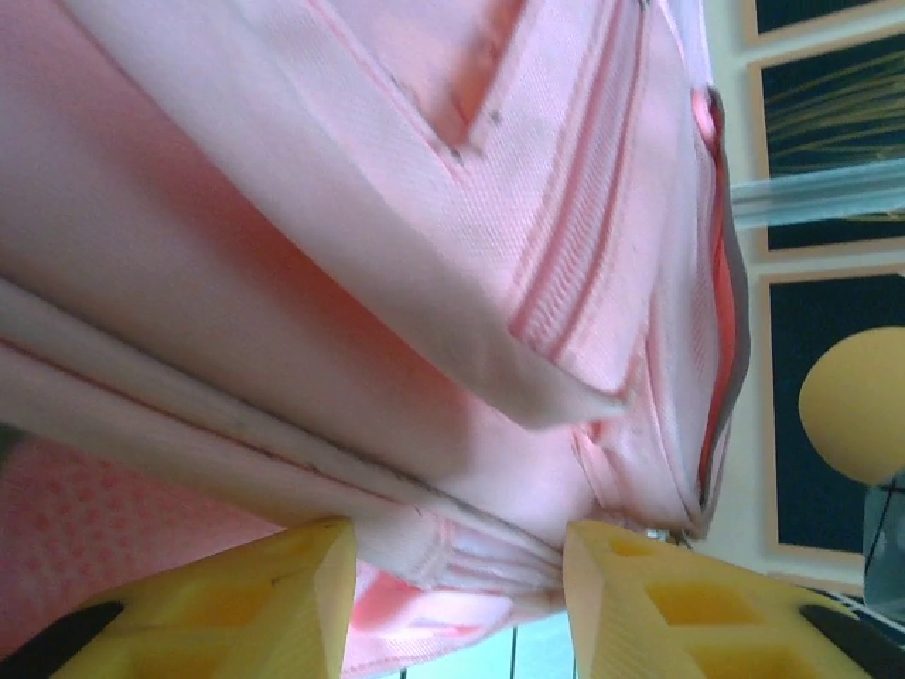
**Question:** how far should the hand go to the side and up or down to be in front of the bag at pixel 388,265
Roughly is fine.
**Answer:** 12 millimetres to the left; 42 millimetres up

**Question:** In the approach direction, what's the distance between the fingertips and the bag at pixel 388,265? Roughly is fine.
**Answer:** 22 millimetres

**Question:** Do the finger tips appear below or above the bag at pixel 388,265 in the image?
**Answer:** below

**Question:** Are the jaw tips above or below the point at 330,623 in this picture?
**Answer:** above

